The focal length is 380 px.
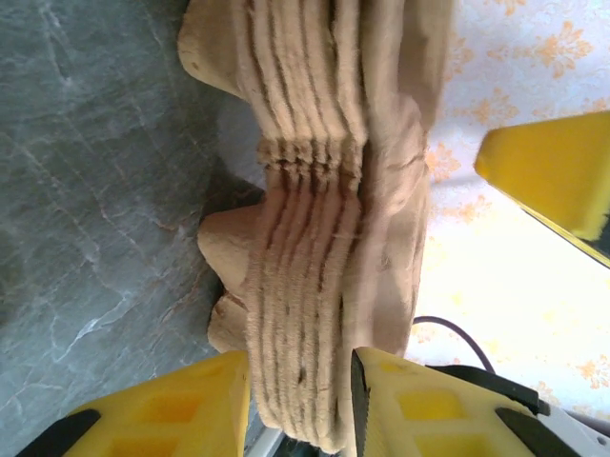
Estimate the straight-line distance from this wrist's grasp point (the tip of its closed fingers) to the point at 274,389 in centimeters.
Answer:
3.3

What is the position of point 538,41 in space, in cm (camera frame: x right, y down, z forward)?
(28.1, -22.2, 43.9)

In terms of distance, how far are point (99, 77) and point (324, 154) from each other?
0.211 feet

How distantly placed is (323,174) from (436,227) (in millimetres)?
496

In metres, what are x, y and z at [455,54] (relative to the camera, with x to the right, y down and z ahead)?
(0.201, -0.227, 0.483)

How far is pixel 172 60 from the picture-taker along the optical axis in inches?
4.78

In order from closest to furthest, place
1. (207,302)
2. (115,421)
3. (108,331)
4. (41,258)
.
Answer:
(115,421) → (41,258) → (108,331) → (207,302)

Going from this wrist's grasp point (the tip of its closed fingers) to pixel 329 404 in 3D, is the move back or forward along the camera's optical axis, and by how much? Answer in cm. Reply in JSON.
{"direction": "forward", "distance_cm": 2.4}

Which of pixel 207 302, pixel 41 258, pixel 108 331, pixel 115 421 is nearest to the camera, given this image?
pixel 115 421

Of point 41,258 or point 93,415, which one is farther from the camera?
point 41,258

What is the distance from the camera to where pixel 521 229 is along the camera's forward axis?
1.663 feet

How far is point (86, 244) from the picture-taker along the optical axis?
10.4cm

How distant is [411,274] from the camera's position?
12.8cm

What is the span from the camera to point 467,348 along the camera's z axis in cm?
58.9

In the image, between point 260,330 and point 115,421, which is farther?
point 260,330

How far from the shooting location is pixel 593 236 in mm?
93

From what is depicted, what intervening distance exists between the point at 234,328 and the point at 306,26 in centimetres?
10.8

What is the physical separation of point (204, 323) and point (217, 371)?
83 millimetres

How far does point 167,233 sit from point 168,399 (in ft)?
0.233

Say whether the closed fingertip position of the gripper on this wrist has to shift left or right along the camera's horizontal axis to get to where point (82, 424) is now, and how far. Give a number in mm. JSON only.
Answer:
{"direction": "left", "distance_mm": 36}

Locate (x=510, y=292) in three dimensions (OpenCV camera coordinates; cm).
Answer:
(30.5, 9.2, 54.0)

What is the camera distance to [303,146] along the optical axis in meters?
0.108

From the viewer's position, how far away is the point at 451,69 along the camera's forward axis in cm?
49.0

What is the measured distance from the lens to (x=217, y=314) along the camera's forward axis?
0.156m

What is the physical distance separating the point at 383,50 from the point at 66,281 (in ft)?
0.337

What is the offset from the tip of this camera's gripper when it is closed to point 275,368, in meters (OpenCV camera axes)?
(-0.009, 0.008, 0.021)

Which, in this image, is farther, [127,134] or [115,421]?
[127,134]
